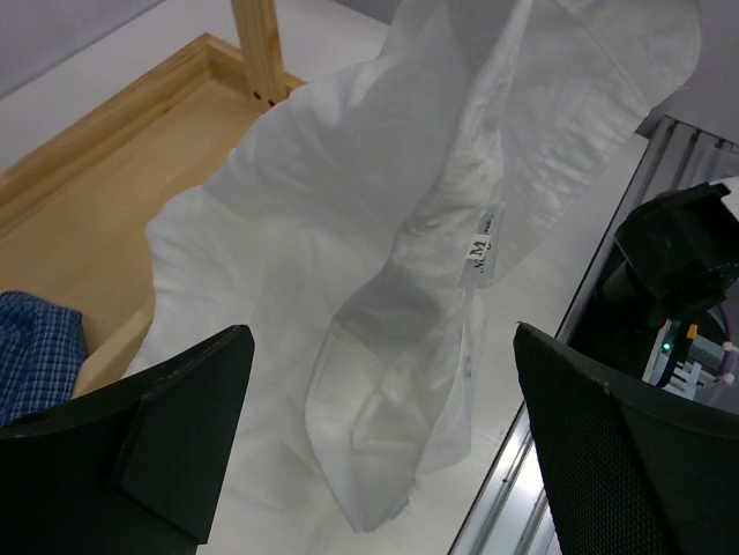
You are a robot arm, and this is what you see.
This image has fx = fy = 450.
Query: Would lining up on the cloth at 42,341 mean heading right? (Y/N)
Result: N
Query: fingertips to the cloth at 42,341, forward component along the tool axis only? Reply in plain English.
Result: 99mm forward.
